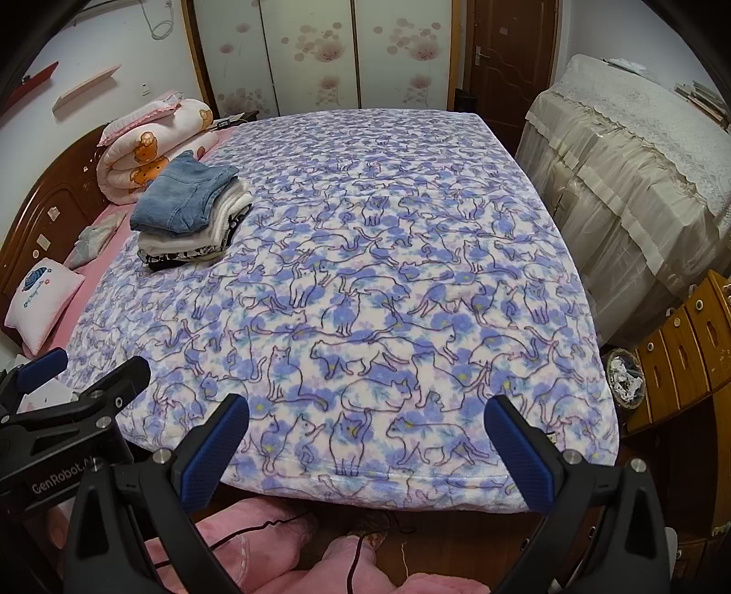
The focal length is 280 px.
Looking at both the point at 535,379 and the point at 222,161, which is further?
the point at 222,161

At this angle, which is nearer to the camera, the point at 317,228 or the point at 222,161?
the point at 317,228

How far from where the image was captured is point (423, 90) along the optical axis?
1.631 metres

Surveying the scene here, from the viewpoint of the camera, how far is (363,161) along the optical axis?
0.890 m

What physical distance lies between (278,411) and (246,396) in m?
0.069

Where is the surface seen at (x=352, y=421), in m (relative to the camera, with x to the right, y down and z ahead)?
(-0.022, 0.168, 0.415)

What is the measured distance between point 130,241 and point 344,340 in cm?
93.0

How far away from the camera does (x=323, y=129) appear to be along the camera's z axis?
3.807 feet

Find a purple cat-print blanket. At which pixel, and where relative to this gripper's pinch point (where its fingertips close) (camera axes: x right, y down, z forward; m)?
(366, 283), offset (-0.003, -0.096, 0.440)

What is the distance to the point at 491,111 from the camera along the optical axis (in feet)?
6.360

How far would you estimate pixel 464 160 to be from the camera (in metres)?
0.860

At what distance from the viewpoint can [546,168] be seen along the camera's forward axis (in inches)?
48.12

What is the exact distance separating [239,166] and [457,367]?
113.3 centimetres

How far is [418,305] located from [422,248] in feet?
0.517

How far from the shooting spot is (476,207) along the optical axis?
0.696 metres

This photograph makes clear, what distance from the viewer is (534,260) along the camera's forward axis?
0.577 metres

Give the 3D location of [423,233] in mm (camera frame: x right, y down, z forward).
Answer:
(135, -192, 644)

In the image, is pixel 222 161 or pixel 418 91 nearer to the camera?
pixel 222 161
